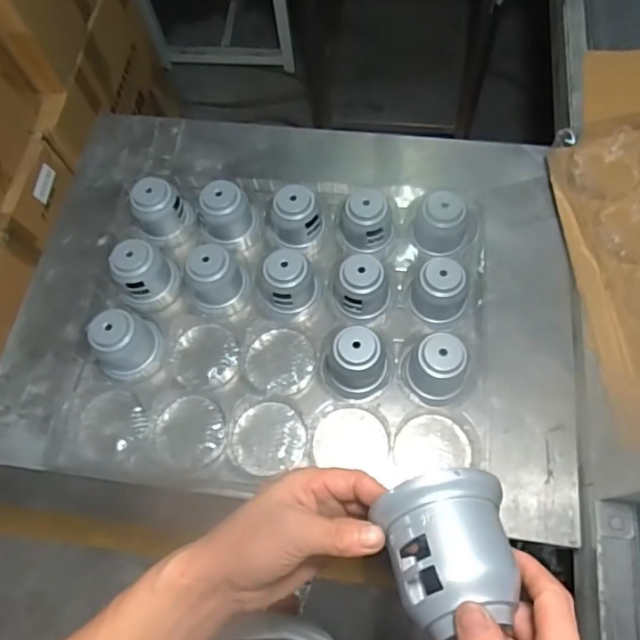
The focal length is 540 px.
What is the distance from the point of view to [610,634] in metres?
0.58

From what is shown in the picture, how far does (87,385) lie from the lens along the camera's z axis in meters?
0.78

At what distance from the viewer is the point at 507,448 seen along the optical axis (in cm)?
69.1

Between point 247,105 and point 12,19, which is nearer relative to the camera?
point 12,19

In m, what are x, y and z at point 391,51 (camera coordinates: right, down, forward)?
(0.246, -0.918, 1.826)

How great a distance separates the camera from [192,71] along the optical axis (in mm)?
2178

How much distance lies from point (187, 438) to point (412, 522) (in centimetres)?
46.0

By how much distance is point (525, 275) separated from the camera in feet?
2.51

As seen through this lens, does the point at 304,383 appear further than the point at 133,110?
No

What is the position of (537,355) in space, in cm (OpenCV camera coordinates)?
(29.7, 4.8, 72.9)

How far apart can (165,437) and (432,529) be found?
1.632ft

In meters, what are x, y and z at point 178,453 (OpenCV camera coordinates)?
(-0.189, 0.178, 0.730)

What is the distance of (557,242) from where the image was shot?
0.79 meters

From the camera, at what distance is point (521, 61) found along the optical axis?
2.29 meters

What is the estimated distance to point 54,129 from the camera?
126.5cm

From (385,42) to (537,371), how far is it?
58.74 inches

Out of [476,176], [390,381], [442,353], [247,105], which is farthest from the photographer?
[247,105]

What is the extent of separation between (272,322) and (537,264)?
0.39 m

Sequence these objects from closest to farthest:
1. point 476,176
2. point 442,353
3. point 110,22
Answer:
point 442,353 → point 476,176 → point 110,22

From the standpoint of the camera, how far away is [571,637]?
0.952 feet

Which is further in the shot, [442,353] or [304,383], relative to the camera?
[304,383]

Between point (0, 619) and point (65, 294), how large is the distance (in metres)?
1.25

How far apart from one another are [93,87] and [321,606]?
1.44m
